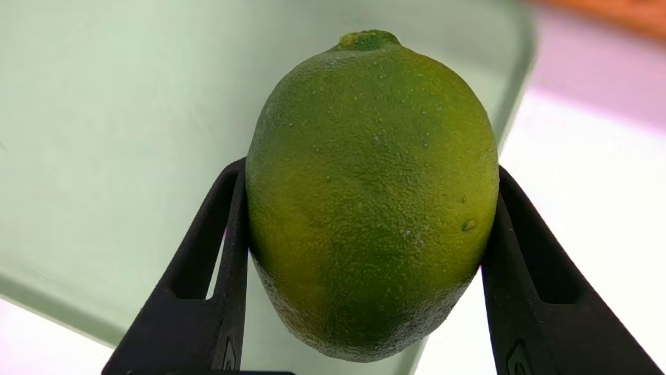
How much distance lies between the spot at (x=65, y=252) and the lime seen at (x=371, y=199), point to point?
About 252 mm

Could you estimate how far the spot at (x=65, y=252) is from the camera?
About 259 mm

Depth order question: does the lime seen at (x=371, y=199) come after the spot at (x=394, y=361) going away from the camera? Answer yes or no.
No

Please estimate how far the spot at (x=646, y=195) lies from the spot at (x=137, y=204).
About 292 mm

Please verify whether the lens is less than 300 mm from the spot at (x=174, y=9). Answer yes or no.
Yes

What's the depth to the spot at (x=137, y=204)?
About 254 mm

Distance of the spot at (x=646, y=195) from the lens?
About 229 mm

